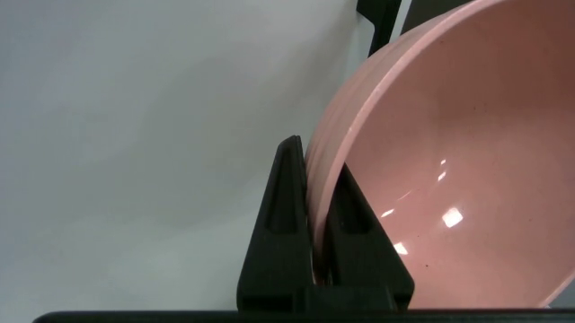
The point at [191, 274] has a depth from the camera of 294 mm.
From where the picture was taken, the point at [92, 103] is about 134 mm away.
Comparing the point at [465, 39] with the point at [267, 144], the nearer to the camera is the point at [465, 39].
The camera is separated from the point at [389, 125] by 153 mm.
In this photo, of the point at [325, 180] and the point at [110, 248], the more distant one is the point at [110, 248].
